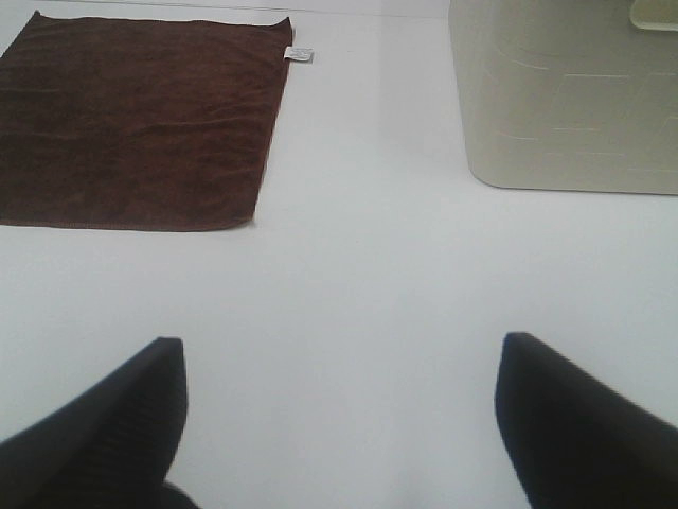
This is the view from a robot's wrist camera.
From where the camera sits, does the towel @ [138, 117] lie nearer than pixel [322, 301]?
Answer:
no
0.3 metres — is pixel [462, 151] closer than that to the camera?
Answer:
no
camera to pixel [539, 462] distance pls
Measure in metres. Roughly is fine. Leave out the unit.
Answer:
0.10
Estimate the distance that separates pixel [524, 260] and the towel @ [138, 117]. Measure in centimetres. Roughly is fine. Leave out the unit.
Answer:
40
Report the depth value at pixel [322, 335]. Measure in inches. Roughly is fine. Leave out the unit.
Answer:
15
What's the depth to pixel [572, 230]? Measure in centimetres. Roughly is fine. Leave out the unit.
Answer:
45
